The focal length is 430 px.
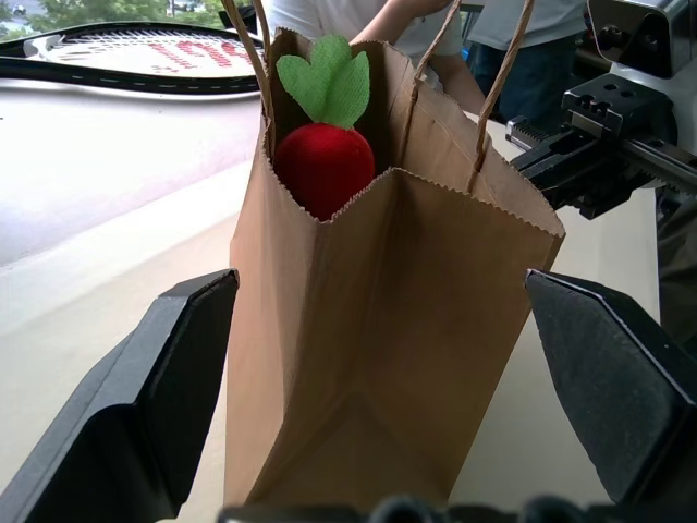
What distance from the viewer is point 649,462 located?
0.06 m

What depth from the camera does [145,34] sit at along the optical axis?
2.025 feet

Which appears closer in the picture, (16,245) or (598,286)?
(598,286)

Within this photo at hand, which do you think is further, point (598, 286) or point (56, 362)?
point (56, 362)

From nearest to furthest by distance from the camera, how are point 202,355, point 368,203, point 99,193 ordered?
point 202,355 → point 368,203 → point 99,193

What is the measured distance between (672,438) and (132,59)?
622 millimetres

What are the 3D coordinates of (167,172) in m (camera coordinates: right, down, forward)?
(-0.155, -0.078, 0.369)

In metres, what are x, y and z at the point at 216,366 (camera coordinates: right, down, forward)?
(-0.026, 0.021, 0.086)

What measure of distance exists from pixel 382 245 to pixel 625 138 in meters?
0.14

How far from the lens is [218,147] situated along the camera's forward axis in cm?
42.1

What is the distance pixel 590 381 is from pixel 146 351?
0.08 meters

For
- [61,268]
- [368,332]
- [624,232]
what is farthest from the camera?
[624,232]

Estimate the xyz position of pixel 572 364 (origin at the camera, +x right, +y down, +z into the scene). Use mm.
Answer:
(44, 20, 84)

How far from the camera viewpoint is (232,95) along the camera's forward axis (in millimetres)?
526

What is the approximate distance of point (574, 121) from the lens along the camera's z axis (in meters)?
0.20

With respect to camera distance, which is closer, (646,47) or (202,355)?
(202,355)

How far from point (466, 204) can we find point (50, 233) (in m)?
0.28

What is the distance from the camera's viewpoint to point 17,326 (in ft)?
0.74

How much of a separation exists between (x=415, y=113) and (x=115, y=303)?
19.8 centimetres

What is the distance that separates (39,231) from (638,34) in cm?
35.2

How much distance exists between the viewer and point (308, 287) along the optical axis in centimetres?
10.2

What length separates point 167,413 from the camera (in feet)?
0.21

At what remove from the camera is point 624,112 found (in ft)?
0.60
